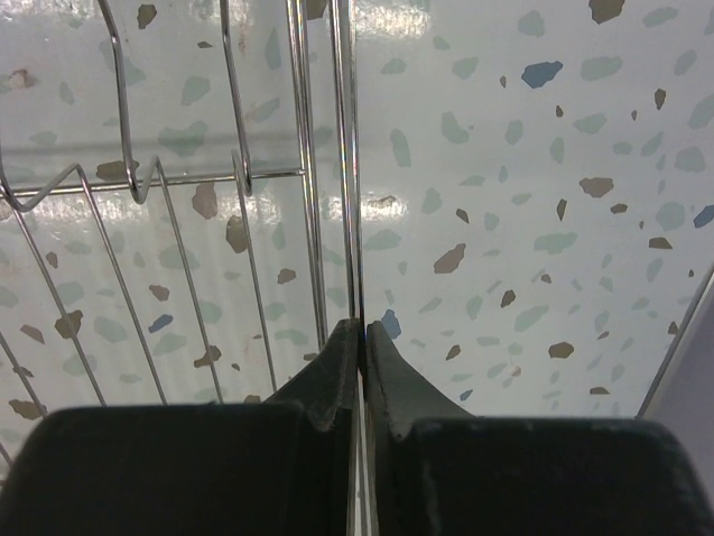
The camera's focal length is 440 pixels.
- Camera distance of point (469, 334)? In millimeters, please. Answer in JSON.
- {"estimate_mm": 278}
- Camera-to-point (91, 132) range? In millimeters, please. Answer in JSON.
- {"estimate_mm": 195}
- Could you estimate how far point (645, 111) is from the camera? In millimeters, please. Answer in JSON.
- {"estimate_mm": 223}
- Camera distance of point (543, 456)? In millimeters, please. Answer in JSON.
- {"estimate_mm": 31}
- what is distance of point (58, 269) to the camera
In millimeters, please. Answer in JSON.
- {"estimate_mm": 223}
- Guess how far point (493, 36) is from the lens. In millimeters, please. Answer in JSON.
- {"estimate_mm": 198}
